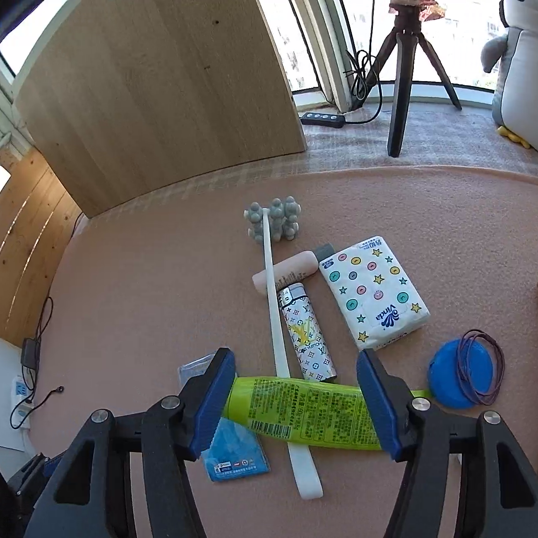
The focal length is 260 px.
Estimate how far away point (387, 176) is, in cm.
24.2
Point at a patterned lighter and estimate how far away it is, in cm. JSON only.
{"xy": [308, 340], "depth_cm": 18.5}
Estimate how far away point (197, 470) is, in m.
0.171
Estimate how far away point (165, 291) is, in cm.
26.6
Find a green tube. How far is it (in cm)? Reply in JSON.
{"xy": [329, 415], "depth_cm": 14.6}
